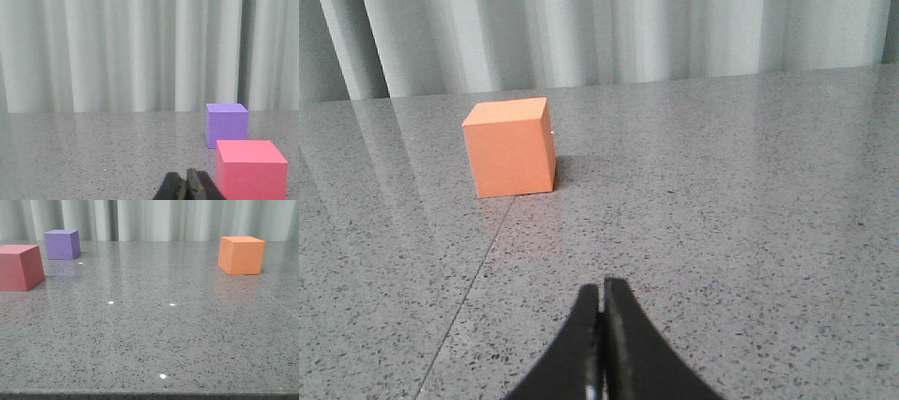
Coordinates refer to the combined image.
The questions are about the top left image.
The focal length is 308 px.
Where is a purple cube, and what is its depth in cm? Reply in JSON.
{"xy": [227, 125], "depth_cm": 47.9}
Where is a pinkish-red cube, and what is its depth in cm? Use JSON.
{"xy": [251, 178], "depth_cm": 29.0}
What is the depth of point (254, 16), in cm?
68.9
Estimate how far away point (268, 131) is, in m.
0.579
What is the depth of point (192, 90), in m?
0.724
